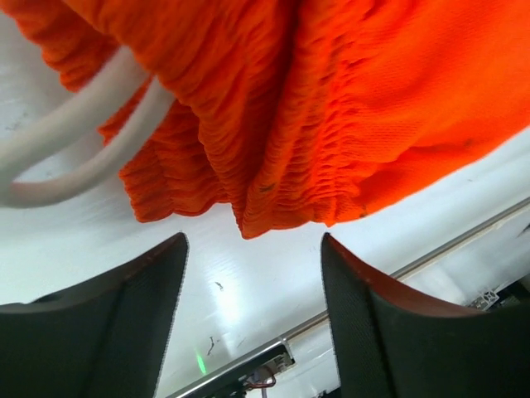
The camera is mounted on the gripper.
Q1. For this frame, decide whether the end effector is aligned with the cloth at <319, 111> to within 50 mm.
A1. No.

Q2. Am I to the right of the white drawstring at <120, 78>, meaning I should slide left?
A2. Yes.

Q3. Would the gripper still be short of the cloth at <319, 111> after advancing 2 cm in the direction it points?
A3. No.

